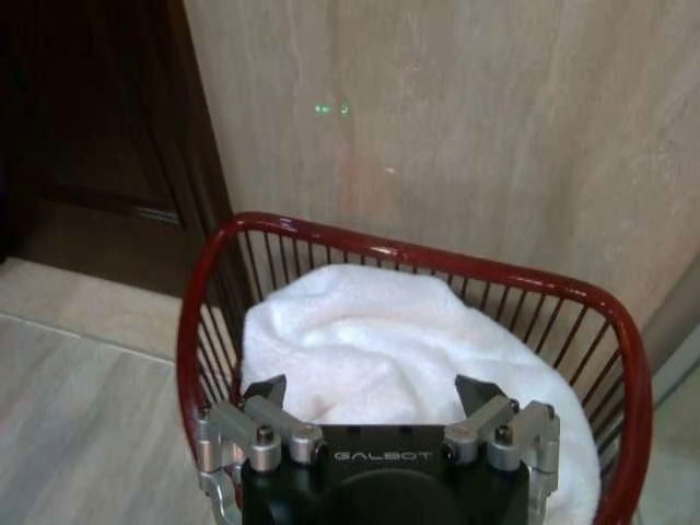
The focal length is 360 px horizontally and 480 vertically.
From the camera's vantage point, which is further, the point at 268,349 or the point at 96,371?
the point at 96,371

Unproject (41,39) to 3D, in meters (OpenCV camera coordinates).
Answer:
(-0.474, -0.257, 0.534)

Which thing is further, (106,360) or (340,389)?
(106,360)

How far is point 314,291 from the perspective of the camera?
1.314 feet

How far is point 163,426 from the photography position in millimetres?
684

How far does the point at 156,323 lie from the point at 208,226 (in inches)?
17.15

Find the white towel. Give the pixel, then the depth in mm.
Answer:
(382, 351), 341 mm

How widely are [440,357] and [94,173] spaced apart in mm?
699

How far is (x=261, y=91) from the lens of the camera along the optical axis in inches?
14.57

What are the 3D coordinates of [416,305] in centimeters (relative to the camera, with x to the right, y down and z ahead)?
(6.4, 2.9, 36.1)

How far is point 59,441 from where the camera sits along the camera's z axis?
2.210 feet

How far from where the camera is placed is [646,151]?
1.051 ft

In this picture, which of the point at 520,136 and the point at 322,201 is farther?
the point at 322,201

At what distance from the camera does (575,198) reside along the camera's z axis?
1.181ft

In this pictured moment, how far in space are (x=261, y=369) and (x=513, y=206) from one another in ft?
0.960

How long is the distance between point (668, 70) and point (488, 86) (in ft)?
0.447

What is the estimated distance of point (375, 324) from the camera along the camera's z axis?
0.356 meters

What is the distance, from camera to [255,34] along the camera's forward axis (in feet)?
1.113
